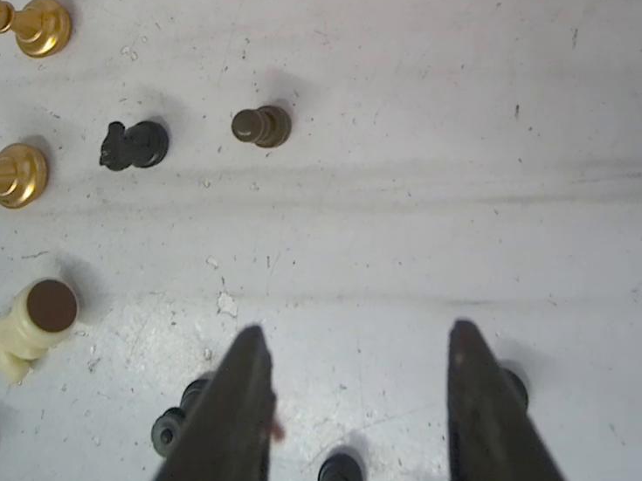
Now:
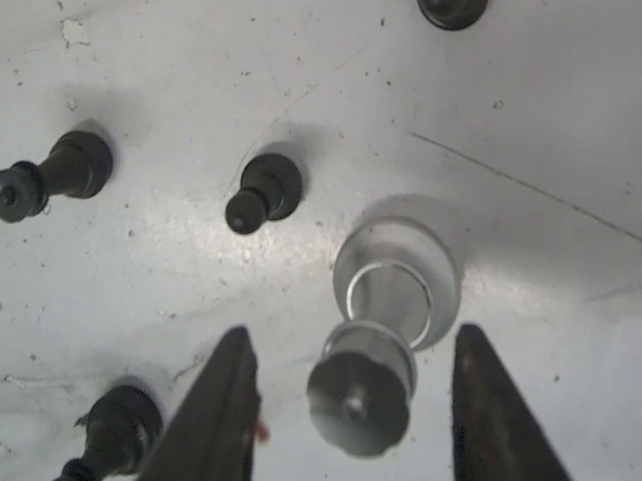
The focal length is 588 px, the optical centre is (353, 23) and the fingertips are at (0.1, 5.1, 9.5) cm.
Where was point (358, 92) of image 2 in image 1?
[420, 436]
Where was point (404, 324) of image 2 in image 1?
out of view
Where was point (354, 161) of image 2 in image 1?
out of view
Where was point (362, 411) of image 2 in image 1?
out of view
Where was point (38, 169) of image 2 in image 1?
[183, 414]
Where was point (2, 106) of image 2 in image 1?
[154, 333]
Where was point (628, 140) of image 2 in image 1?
out of view
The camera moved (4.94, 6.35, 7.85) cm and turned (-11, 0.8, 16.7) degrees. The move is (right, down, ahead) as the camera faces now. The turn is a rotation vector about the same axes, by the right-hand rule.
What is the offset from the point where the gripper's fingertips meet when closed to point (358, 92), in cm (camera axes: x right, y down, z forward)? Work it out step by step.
Same point in image 1: (420, 436)
Lens distortion: small, but non-square pixels can throw off triangulation
Depth ≈ 14.2 cm
Right of the camera = (x − centre x) × depth / focal length = (358 − 353) × 14.2 / 588 = 0.1 cm
Down from the camera = (y − centre y) × depth / focal length = (92 − 23) × 14.2 / 588 = 1.7 cm
From the fingertips = (right, down, depth) − fingertips = (0.1, 1.7, 14.2) − (0.1, 5.1, 9.5) = (0.0, -3.4, 4.7) cm
Would the fingertips close on that exact spot? no
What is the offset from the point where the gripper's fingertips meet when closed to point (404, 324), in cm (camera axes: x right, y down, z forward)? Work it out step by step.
Same point in image 1: out of view, so can't triangulate
Depth ≈ 12.0 cm
Right of the camera ≈ 1.0 cm
Down from the camera ≈ 5.7 cm
From the fingertips = (right, down, depth) − fingertips = (1.0, 5.7, 12.0) − (0.1, 5.1, 9.5) = (0.9, 0.6, 2.5) cm
Would the fingertips close on that exact spot? no
